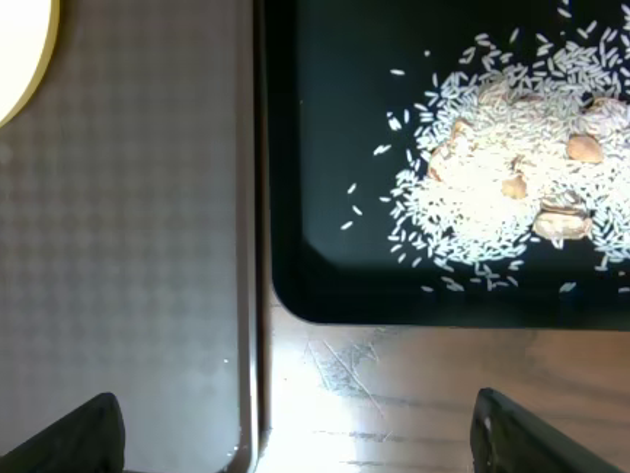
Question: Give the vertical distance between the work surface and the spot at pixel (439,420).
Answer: It's 0.0 cm up.

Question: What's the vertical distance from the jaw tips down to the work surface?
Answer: The tips are 17.9 cm up.

